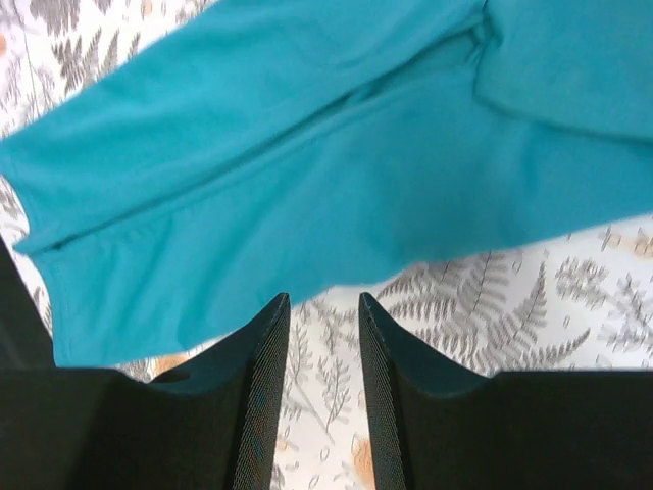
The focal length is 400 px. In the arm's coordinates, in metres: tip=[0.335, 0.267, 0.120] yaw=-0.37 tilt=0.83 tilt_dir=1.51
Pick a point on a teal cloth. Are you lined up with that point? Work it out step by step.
Teal cloth: pixel (298, 147)
Spot straight below the gripper: (378, 267)
Offset right in the image ≈ -0.050 m
Offset up in the image ≈ 0.074 m
Image right, in the arm's axes = (cos(yaw), sin(yaw)) = (cos(-0.37), sin(-0.37)) = (0.932, -0.362)
Image up, in the arm's axes = (-sin(yaw), cos(yaw)) = (0.362, 0.932)
Move = offset right × image right + offset up × image up = -0.050 × (0.932, -0.362) + 0.074 × (0.362, 0.932) = (-0.020, 0.087) m
Target = tip + move = (0.335, 0.267) + (-0.020, 0.087) = (0.315, 0.354) m
Distance to move = √((-0.020)² + 0.087²) = 0.089 m
Lined up (within 0.02 m)? 0.089 ≥ 0.02, so no
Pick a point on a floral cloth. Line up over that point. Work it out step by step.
Floral cloth: pixel (565, 303)
Spot straight below the gripper: (378, 267)
Offset right in the image ≈ 0.103 m
Offset up in the image ≈ -0.017 m
Image right, in the arm's axes = (cos(yaw), sin(yaw)) = (cos(-0.37), sin(-0.37)) = (0.932, -0.362)
Image up, in the arm's axes = (-sin(yaw), cos(yaw)) = (0.362, 0.932)
Move = offset right × image right + offset up × image up = 0.103 × (0.932, -0.362) + (-0.017) × (0.362, 0.932) = (0.090, -0.053) m
Target = tip + move = (0.335, 0.267) + (0.090, -0.053) = (0.425, 0.214) m
Distance to move = √(0.090² + (-0.053)²) = 0.104 m
Lined up already (within 0.02 m)? 0.104 ≥ 0.02, so no
